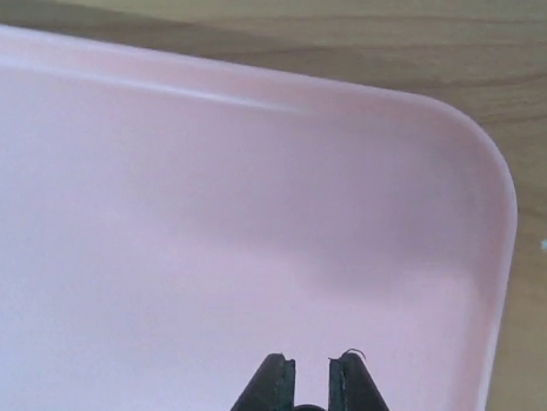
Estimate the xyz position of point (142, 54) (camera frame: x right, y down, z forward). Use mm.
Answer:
(-39, -45, 142)

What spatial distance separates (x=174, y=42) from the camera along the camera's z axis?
0.151 m

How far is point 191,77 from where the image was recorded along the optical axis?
5.64 inches

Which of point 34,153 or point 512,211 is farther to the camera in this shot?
point 34,153

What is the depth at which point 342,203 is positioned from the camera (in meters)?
0.140

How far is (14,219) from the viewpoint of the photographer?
150 millimetres

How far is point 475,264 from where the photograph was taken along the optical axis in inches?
5.30

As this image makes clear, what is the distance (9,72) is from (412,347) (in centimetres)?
15.2

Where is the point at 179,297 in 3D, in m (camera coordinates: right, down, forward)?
(-0.029, 0.028, 0.144)

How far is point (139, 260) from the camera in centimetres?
14.6

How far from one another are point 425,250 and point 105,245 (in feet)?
0.324

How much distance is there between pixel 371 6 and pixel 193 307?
0.110 meters

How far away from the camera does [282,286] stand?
5.55 inches

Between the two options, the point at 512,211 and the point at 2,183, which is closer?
the point at 512,211

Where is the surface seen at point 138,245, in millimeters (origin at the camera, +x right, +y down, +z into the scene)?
(-42, 13, 146)

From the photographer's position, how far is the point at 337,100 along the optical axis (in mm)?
138

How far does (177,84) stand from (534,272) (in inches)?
4.94

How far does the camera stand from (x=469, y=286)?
0.135 m

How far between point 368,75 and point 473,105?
3.4 cm

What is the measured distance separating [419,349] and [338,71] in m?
0.090
